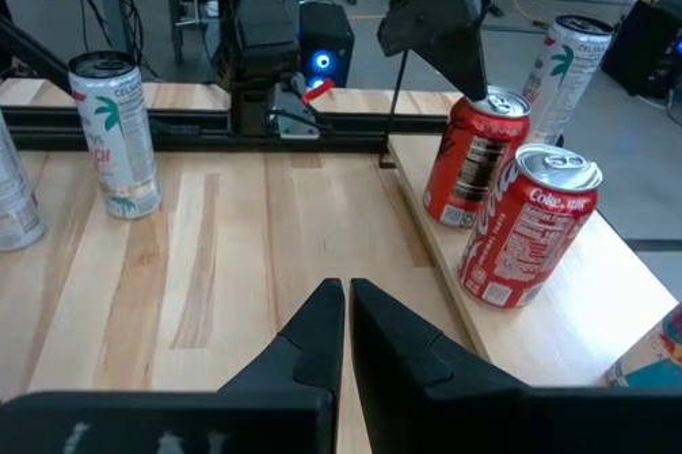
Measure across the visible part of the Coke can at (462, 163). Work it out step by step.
Actual size: about 12.6 cm
Edges: (432, 215), (507, 91)
Size in pixels = sqrt((507 - 432)^2 + (215 - 91)^2) = 145 px
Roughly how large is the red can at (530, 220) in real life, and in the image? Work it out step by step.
Actual size: about 12.7 cm
Edges: (485, 302), (569, 150)
Size in pixels = sqrt((569 - 485)^2 + (302 - 150)^2) = 174 px
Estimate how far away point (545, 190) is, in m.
0.279
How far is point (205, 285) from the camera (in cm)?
40.4
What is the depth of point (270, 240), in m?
0.454
